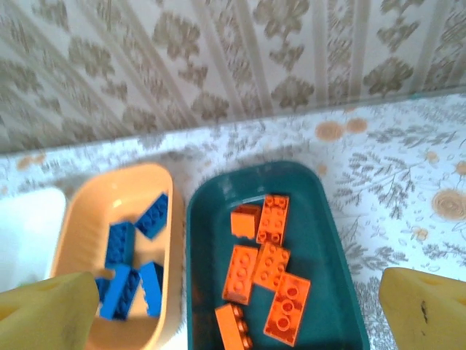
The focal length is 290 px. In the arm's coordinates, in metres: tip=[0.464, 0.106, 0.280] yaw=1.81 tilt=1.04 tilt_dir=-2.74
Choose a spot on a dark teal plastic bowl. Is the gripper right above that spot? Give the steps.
Dark teal plastic bowl: pixel (323, 234)
Spot straight below the gripper: (300, 332)
Error right in the picture ≈ 0.040 m
Error up in the picture ≈ 0.098 m
Picture right, in the arm's axes = (cos(yaw), sin(yaw)) = (cos(1.81), sin(1.81)) = (-0.237, 0.972)
Picture up, in the arm's axes = (-sin(yaw), cos(yaw)) = (-0.972, -0.237)
Move = error right * picture right + error up * picture up = 0.040 * (-0.237, 0.972) + 0.098 * (-0.972, -0.237) = (-0.105, 0.016) m
Target = tip + move = (0.464, 0.106) + (-0.105, 0.016) = (0.359, 0.122) m
Length of the move = sqrt((-0.105)^2 + 0.016^2) = 0.106 m
Lined up (within 0.02 m)? 0.106 >= 0.02, so no
